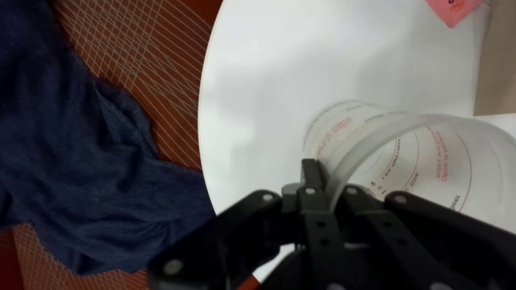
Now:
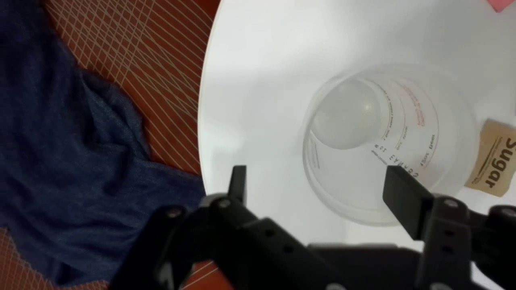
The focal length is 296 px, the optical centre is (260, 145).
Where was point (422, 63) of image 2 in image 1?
[388, 72]
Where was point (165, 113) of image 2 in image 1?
[170, 115]
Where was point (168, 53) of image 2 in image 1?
[172, 60]
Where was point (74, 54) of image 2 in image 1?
[87, 63]
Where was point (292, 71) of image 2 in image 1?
[277, 81]
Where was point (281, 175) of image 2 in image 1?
[271, 170]
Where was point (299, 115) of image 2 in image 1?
[284, 118]
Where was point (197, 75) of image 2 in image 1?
[198, 78]
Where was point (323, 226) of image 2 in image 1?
hidden
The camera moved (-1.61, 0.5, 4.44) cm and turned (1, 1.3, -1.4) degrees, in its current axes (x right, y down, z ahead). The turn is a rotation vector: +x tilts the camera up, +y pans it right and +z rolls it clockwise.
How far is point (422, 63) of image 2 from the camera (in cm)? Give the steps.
Match in image 1: (388, 72)
Lens distortion: small
With the camera's turn undone = (388, 72) rotated by (-1, -1.3, 1.4) degrees = (381, 81)
Parallax in x = 381 − 422 = -41 px
Pixels from centre = 381 − 260 = 121 px
Depth = (focal length × move right − pixels from centre × move ahead) / parallax = (296 × (-1.61) − 121 × 4.44) / (-41) = (-476.56 − 537.24) / (-41) = -1013.8 / (-41) = 24.7 cm
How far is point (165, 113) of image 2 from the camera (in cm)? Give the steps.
Match in image 1: (170, 115)
Lens distortion: small
With the camera's turn undone = (170, 115) rotated by (-1, -1.3, 1.4) degrees = (163, 118)
Parallax in y = 118 − 113 = 5 px, too small to triangulate
Depth ≈ 54.4 cm
